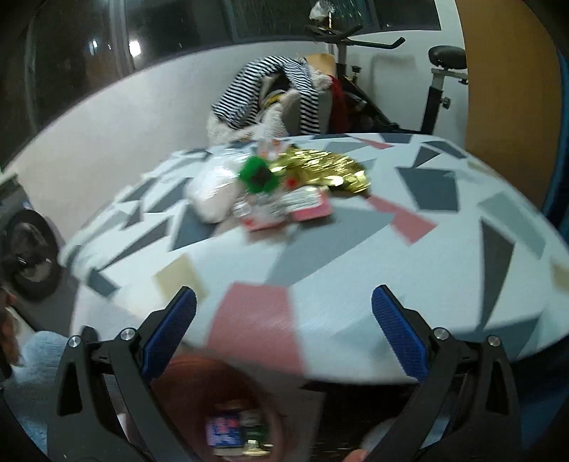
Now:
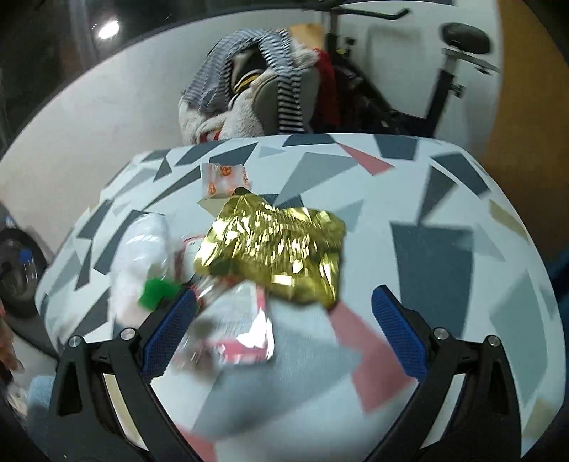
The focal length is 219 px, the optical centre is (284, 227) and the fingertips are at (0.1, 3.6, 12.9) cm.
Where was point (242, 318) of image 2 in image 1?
[306, 200]
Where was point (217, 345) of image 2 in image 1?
[290, 213]
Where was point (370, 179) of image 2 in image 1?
[378, 151]
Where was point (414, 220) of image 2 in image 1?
[412, 166]
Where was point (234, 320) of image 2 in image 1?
[300, 201]
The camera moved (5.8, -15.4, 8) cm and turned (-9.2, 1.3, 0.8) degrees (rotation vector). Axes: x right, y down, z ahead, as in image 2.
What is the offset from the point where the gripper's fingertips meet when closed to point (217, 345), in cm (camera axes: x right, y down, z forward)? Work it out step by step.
Match in image 1: (290, 213)
Lens distortion: too large to triangulate
Estimated depth ≈ 15.8 cm
Right of the camera ≈ -5.7 cm
Down from the camera ≈ 9.9 cm
Offset = (right, down, depth) - fingertips = (-5.7, 9.9, 15.8) - (0.1, 3.6, 12.9) = (-5.8, 6.3, 2.9) cm
Is that point where the fingertips would close? no
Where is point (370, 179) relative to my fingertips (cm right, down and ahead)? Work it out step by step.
Match in image 1: (378, 151)
Lens distortion: too large to triangulate
Estimated depth ≈ 29.9 cm
Right of the camera ≈ 12.6 cm
Down from the camera ≈ -7.1 cm
Offset = (right, down, depth) - fingertips = (12.6, -7.1, 29.9) - (0.1, 3.6, 12.9) = (12.5, -10.7, 17.0) cm
Is that point where the fingertips would close? no
